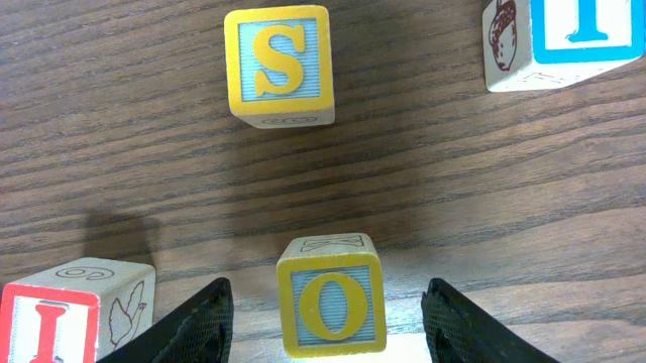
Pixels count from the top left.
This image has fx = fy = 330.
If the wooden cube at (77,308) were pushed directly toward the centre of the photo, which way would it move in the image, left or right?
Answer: right
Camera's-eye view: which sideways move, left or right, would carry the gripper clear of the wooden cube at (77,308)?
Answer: right
